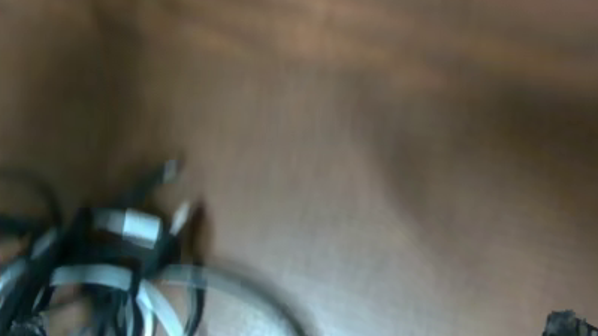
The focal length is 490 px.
**What's the distance to the surface at x=109, y=324 from the camera position?**
Around 23.3 cm

**How far into the scene is the surface at x=132, y=5, counting from the camera?**
Around 25.3 cm

**What's the z-distance of the surface at x=257, y=235 from the camera?**
Around 21.6 cm

**What's the distance to the surface at x=127, y=290 from the camera position?**
Around 23.2 cm

**Please tell me the depth of the surface at x=485, y=132 as seen from the camera.**
Around 19.3 cm

